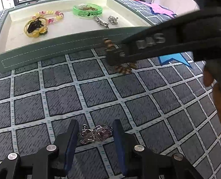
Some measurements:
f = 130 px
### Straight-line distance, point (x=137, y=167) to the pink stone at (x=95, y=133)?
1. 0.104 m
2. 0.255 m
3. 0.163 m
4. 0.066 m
4

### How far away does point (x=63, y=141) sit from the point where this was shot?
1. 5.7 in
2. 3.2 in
2

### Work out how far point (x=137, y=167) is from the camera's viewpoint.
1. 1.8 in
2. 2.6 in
2

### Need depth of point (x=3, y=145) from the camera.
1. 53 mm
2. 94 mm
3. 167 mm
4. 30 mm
2

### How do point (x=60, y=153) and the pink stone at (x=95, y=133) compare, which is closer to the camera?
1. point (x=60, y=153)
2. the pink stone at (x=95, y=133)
1

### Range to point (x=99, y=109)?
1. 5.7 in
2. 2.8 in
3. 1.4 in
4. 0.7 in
1

